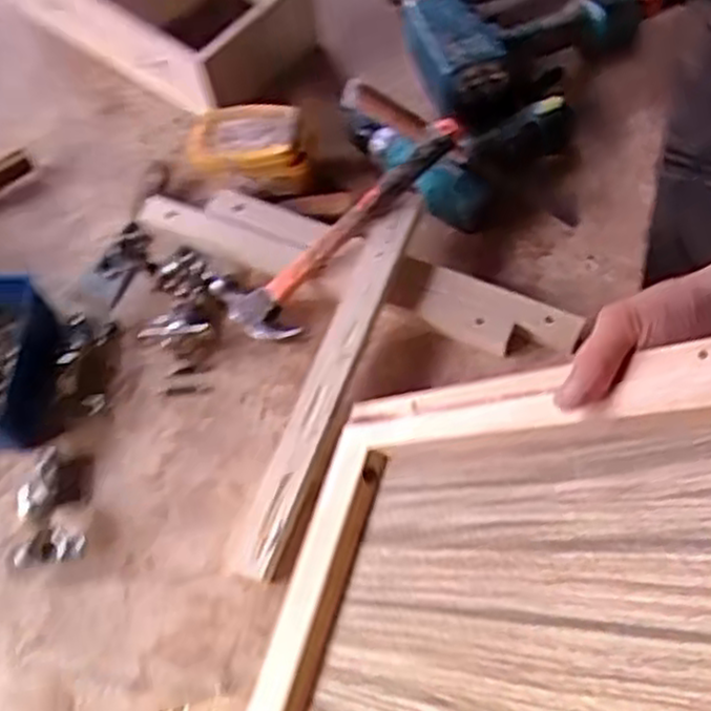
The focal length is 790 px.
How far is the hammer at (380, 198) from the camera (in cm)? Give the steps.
Opposite edges: (235, 324), (462, 132)
Physical size across the line of sight: about 27.1 cm
Apparent size = sqrt((462 - 235)^2 + (324 - 132)^2) = 297 px
Distance = focal length * physical size / apparent size = 790 * 27.1 / 297 = 72.1 cm
